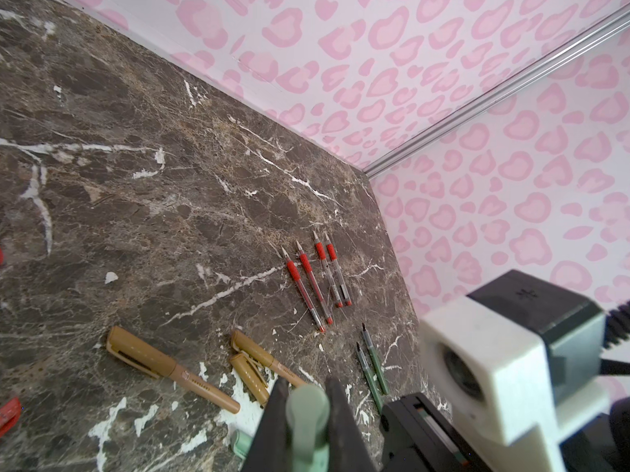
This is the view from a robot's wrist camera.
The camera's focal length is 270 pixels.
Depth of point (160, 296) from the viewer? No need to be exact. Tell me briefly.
About 10 in.
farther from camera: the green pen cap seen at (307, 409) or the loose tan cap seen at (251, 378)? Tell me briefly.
Looks like the loose tan cap.
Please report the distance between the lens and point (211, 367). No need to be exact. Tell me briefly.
About 11 in.
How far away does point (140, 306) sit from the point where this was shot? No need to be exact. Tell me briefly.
It's roughly 9 in from the lens.
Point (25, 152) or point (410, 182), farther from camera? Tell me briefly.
Point (410, 182), by depth.
